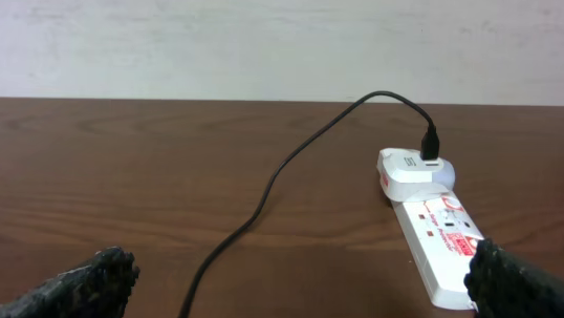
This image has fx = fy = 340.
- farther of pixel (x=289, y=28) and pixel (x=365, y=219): Pixel (x=289, y=28).
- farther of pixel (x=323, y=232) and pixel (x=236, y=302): Pixel (x=323, y=232).
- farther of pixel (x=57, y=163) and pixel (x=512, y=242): Pixel (x=57, y=163).
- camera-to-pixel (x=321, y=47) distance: 56.9 cm.
